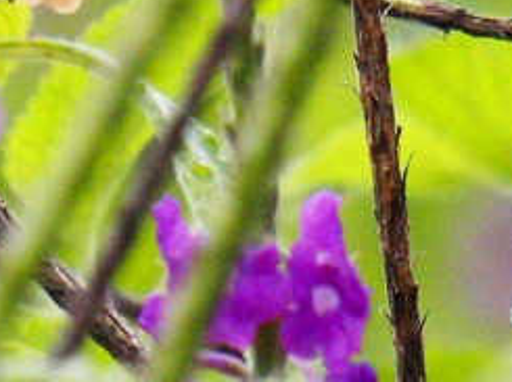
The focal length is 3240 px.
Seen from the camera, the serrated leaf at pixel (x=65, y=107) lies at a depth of 64 cm.
